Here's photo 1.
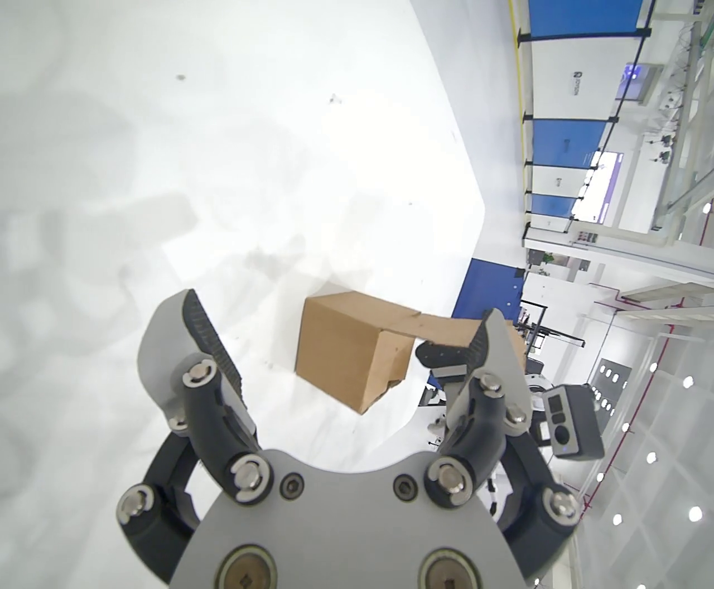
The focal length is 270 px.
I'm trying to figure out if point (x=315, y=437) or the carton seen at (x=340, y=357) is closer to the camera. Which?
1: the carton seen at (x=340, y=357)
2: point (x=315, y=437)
1
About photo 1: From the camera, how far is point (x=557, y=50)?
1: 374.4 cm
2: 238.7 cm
2
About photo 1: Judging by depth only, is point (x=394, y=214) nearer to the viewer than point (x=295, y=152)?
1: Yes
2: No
2
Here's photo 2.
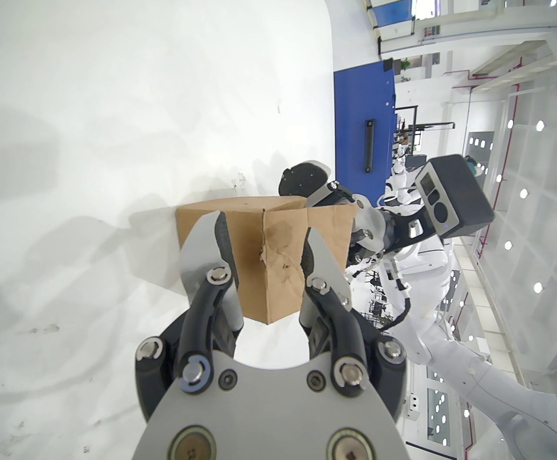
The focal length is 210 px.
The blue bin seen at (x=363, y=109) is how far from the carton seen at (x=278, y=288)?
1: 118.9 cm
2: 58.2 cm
2
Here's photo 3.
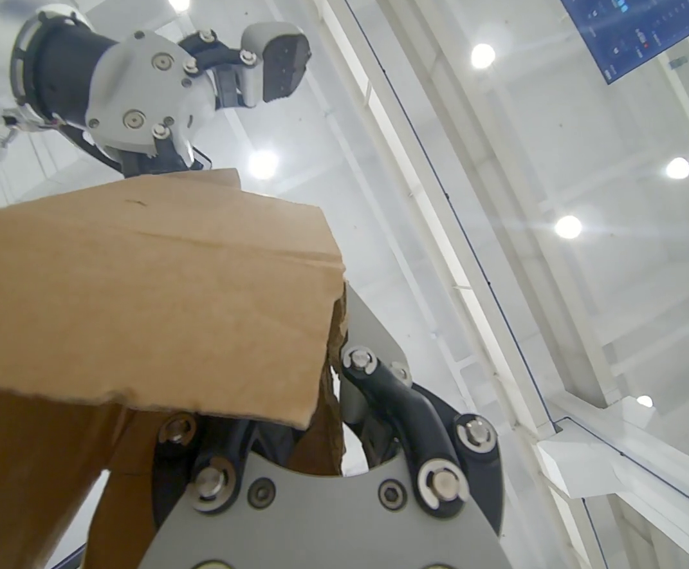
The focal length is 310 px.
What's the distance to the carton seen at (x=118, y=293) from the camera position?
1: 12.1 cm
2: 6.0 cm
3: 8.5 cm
2
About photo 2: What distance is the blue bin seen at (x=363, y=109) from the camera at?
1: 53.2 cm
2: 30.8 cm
1
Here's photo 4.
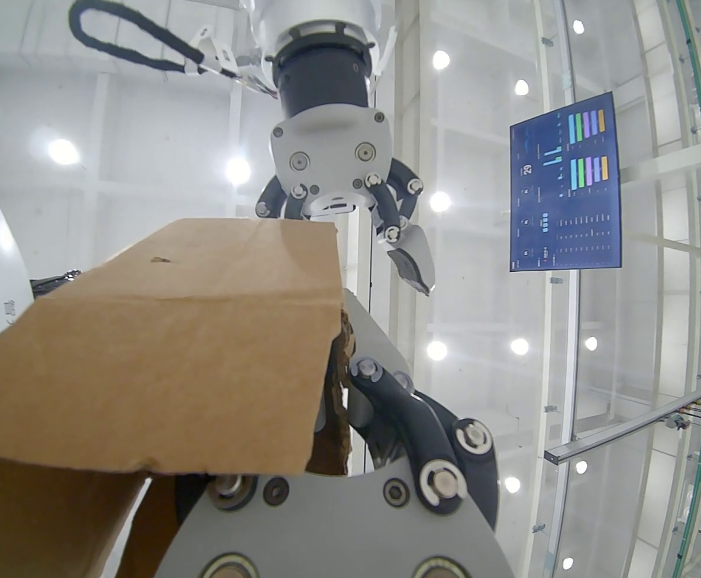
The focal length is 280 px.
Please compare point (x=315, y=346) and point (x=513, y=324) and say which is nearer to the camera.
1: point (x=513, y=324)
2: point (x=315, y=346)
2
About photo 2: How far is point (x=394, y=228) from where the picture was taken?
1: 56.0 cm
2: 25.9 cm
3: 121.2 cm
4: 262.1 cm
2
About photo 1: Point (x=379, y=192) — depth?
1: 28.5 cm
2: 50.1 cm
1
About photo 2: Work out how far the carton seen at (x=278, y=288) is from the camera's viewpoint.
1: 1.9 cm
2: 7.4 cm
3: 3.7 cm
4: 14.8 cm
4
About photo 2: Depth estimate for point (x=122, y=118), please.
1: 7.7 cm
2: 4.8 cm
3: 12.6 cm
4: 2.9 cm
3
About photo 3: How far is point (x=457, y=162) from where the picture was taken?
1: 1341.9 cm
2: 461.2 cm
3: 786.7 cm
2
